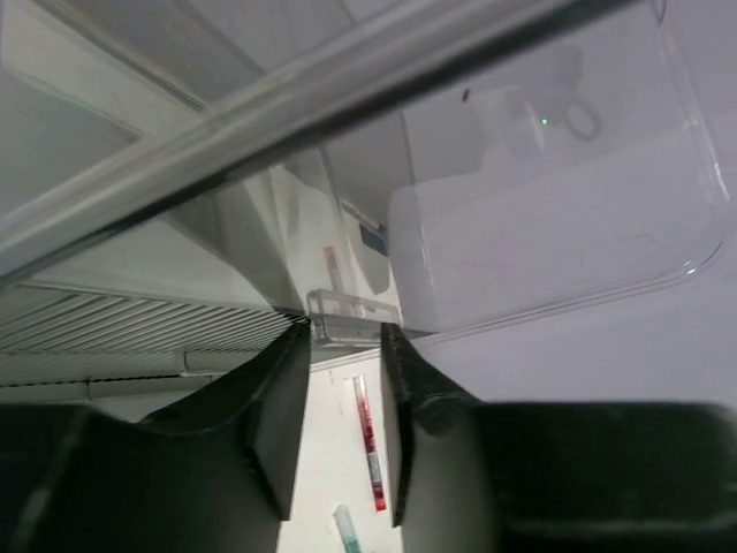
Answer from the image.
(1) how far away is the point at 479,504 from the camera in this shot
No need to be exact.
Solution: 0.03 m
(2) Please give distance of the point at 245,408 from the point at 479,504. No need to be exact.
Solution: 0.05 m
(3) Say the depth of the point at 359,500. No need to be exact.
Solution: 0.45 m
(4) how far past the point at 608,419 is the point at 232,408, depth-wise
No need to be exact.
Solution: 0.04 m
(5) Camera distance of the point at 245,408? No need to be exact.
Solution: 0.08 m
(6) In three-dimensional space, how far apart are the point at 232,408 and the point at 317,440? No need to be exact.
Solution: 0.35 m
(7) How far is the point at 317,440 from me, looking through this camera? No need to be exact.
Solution: 0.41 m
(8) If you measured straight from the point at 359,500 to the point at 583,326 with a ruler, what would you get? No need to be exact.
Solution: 0.43 m
